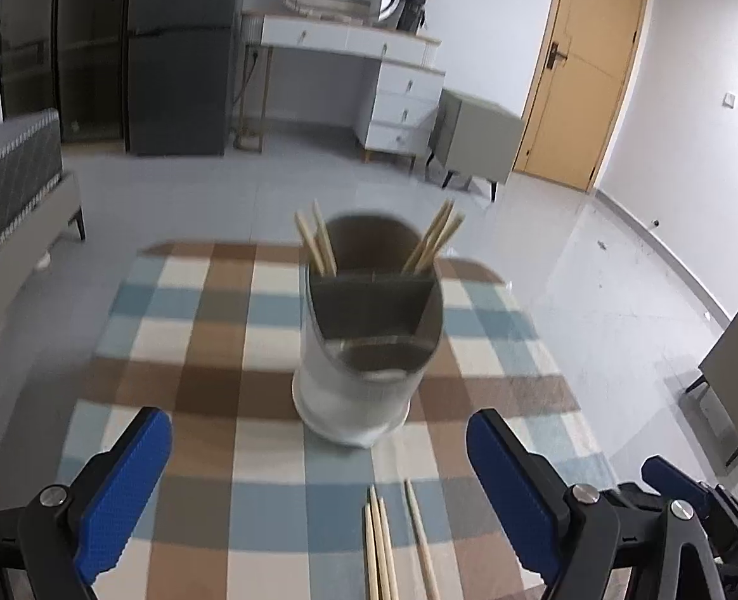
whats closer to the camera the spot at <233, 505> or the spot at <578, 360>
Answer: the spot at <233, 505>
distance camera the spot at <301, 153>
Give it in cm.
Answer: 190.0 cm
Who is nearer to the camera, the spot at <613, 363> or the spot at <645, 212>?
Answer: the spot at <613, 363>
